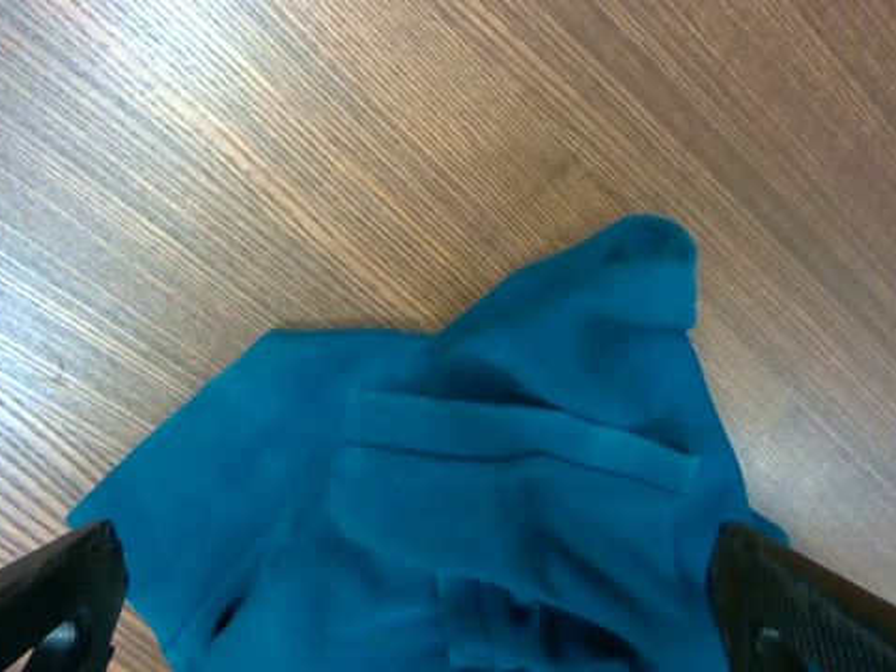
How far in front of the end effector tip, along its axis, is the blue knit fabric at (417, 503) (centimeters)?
That'd be 11.2 centimeters.

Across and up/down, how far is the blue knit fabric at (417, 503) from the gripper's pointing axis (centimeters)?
Go 0.1 centimeters left and 8.8 centimeters down.

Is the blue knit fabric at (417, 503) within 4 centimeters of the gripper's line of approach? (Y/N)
N

